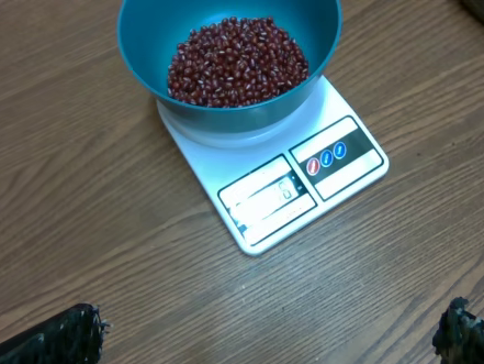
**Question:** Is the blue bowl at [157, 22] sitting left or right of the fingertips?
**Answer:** left

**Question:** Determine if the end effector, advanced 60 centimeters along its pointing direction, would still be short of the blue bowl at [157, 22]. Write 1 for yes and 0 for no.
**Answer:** 0

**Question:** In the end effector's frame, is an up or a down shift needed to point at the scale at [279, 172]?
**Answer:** down

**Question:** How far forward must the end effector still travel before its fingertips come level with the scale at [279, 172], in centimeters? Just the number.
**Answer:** 21.7

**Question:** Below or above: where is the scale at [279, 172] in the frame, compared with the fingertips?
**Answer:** above

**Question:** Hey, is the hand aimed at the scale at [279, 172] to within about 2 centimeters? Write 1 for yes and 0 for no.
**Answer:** 0

